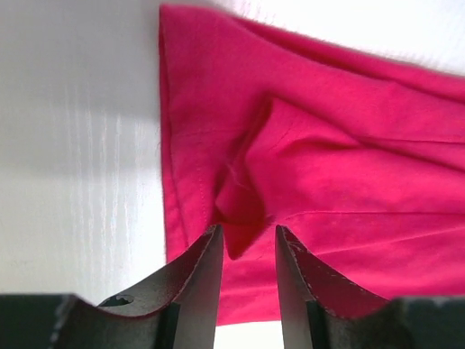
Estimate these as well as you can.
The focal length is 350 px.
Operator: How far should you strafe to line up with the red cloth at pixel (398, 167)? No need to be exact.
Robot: Probably 3 inches to the right.
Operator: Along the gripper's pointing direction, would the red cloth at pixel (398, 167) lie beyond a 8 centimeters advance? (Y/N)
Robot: N.
